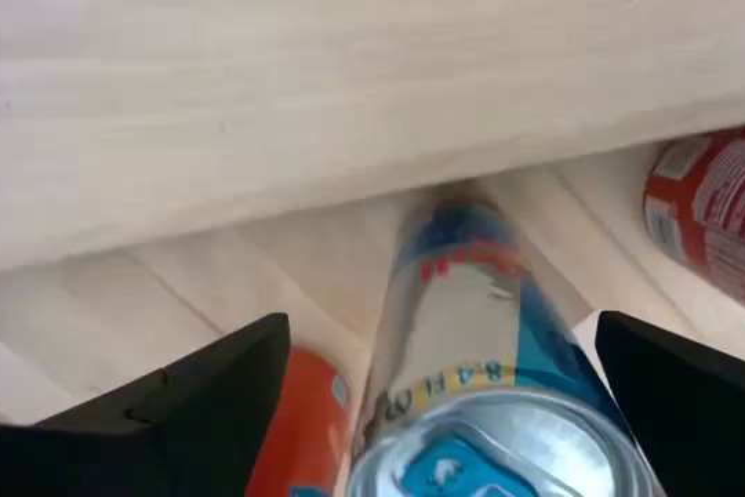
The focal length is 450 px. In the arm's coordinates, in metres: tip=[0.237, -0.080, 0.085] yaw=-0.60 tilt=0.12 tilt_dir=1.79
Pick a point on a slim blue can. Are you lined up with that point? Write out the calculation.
Slim blue can: at (471, 373)
Going straight down, the gripper lands at: (449, 327)
Offset right in the image ≈ 0.004 m
Offset up in the image ≈ 0.006 m, ignoring height (the point only appears below the landing spot because of the viewpoint)
Image right, in the arm's axes = (cos(yaw), sin(yaw)) = (cos(-0.60), sin(-0.60)) = (0.825, -0.565)
Image up, in the arm's axes = (-sin(yaw), cos(yaw)) = (0.565, 0.825)
Move = offset right · image right + offset up · image up = 0.004 · (0.825, -0.565) + 0.006 · (0.565, 0.825) = (0.007, 0.003) m
Target = tip + move = (0.237, -0.080) + (0.007, 0.003) = (0.244, -0.077) m
Distance to move = √(0.007² + 0.003²) = 0.008 m
Lined up (within 0.02 m)? 0.008 < 0.02, so yes
